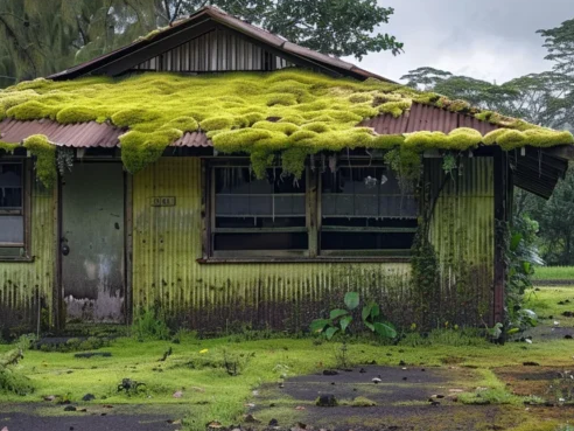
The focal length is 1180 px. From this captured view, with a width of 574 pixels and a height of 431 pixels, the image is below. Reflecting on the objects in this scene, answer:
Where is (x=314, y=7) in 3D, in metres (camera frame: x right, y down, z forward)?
(0.81, -6.10, 34.70)

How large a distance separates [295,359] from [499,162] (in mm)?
3400

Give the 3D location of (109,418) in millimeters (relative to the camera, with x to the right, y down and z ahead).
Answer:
(-1293, 1475, 8579)

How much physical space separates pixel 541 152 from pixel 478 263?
163 centimetres

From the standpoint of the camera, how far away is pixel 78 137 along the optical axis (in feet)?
43.7

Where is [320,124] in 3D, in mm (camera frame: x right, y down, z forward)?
(372, -1018, 13212)

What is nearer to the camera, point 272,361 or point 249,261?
point 272,361

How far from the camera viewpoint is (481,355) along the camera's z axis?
1238cm

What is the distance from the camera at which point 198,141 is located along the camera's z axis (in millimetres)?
13050

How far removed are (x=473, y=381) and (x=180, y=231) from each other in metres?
4.67

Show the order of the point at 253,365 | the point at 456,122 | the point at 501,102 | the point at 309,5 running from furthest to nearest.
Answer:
the point at 501,102
the point at 309,5
the point at 456,122
the point at 253,365

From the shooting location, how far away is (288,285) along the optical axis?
45.0 ft

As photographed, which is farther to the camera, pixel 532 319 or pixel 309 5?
pixel 309 5

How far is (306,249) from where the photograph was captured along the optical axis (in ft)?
45.1

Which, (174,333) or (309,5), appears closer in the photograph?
(174,333)

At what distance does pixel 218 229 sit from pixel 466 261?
2886mm

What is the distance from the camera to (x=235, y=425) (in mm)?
8147

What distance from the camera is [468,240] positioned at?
13.4m

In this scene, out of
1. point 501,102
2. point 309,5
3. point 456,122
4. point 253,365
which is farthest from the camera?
point 501,102

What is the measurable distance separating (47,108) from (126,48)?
2.14 meters

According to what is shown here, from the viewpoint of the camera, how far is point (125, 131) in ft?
44.5

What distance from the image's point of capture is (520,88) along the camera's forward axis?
173ft

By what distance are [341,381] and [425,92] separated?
18.4 feet
